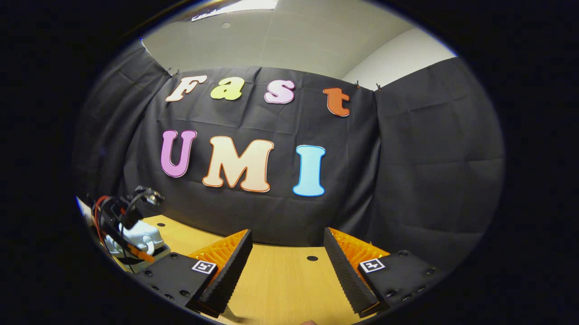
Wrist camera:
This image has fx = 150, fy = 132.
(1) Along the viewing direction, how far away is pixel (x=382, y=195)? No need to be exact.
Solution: Estimated at 30 in.
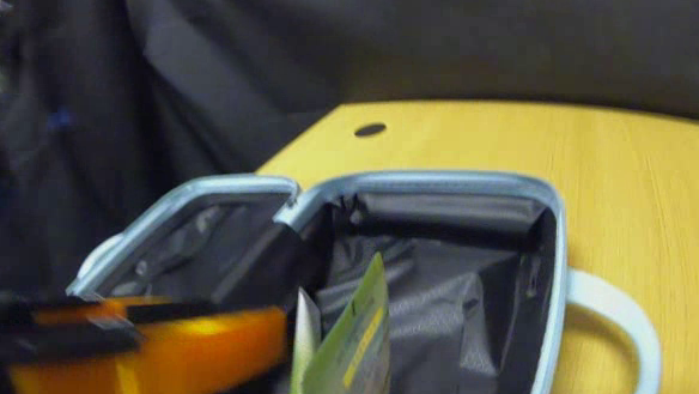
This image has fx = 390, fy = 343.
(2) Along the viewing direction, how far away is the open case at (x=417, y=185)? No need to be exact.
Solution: Estimated at 14 in.
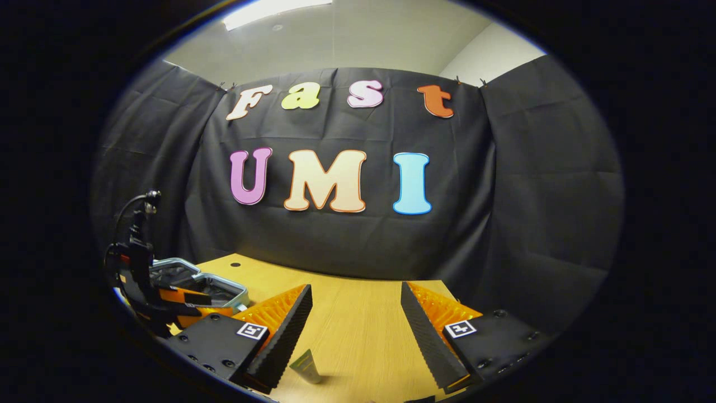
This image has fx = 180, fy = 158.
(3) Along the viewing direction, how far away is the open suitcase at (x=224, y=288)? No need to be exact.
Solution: Estimated at 16 in.
